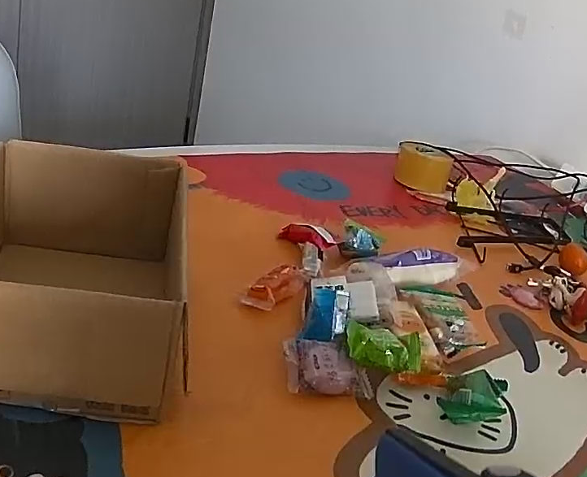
<question>How much distance separates the camera from the spot at (361, 10)?
[A] 152.5 cm [B] 225.8 cm [C] 103.0 cm [D] 334.2 cm</question>
<answer>A</answer>
<question>Distance of the spot at (334, 337) from the lens?
[A] 142.7 cm [B] 97.2 cm [C] 45.2 cm [D] 66.3 cm</question>
<answer>C</answer>
<question>what is distance between the spot at (361, 10) and the spot at (126, 363)
[A] 568.6 cm [B] 1145.0 cm [C] 282.4 cm [D] 140.2 cm</question>
<answer>D</answer>
<question>Which one is less deep in the scene, the spot at (321, 392) or the spot at (471, 23)?
[A] the spot at (471, 23) [B] the spot at (321, 392)</question>
<answer>B</answer>
